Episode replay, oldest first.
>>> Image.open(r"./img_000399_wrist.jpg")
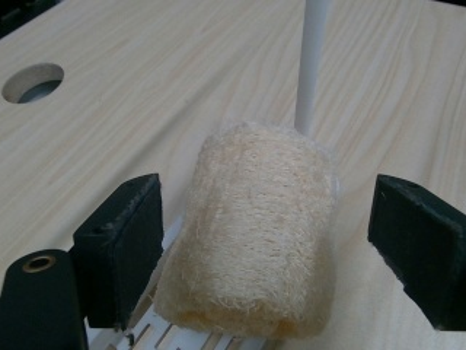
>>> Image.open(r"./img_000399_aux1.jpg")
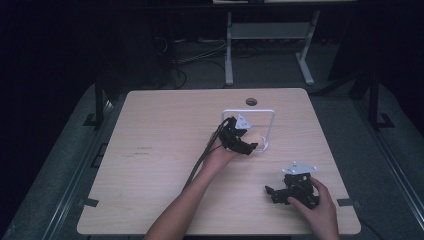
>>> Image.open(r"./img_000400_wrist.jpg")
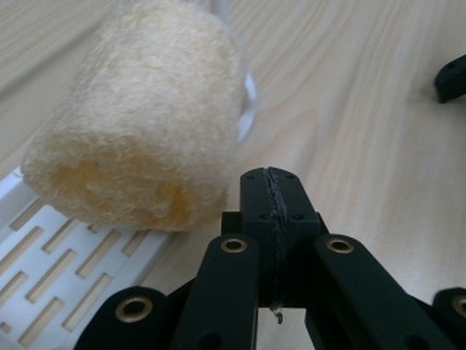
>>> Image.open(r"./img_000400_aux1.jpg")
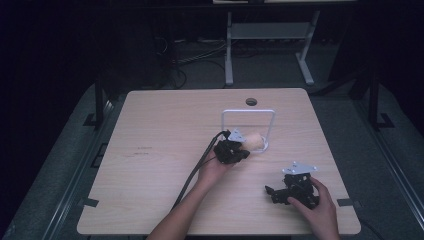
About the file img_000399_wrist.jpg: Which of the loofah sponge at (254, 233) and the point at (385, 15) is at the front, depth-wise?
loofah sponge at (254, 233)

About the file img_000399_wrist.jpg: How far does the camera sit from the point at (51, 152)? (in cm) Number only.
21.5

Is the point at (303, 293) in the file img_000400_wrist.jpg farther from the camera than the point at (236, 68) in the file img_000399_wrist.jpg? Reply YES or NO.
NO

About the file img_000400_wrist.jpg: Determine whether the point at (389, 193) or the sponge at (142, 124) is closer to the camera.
sponge at (142, 124)

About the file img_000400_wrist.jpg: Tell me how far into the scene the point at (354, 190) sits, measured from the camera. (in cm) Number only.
15.4

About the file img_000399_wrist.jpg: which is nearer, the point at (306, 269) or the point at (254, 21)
point at (306, 269)

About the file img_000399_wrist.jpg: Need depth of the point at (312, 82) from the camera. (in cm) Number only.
13.8

